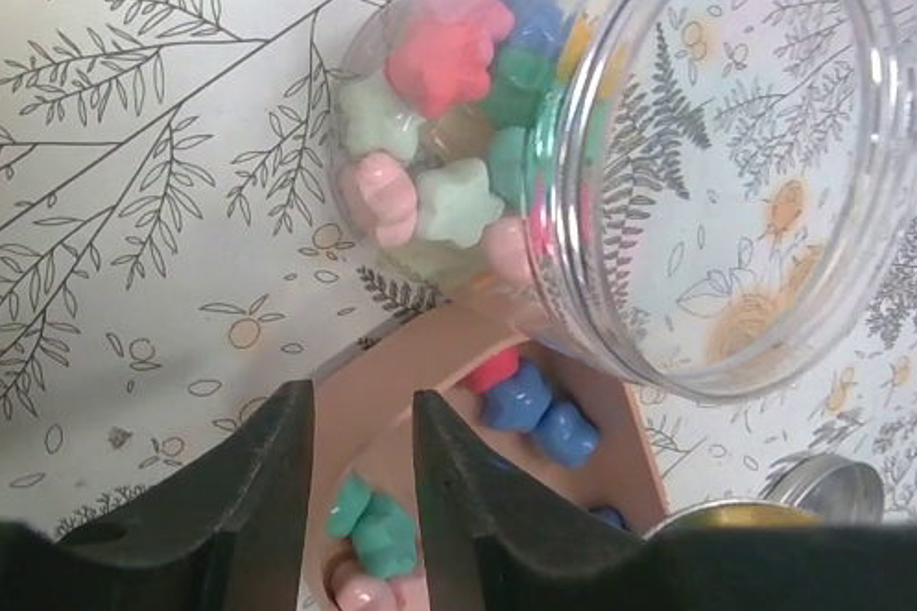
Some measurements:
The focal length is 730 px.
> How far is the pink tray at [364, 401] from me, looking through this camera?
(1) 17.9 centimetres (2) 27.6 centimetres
1
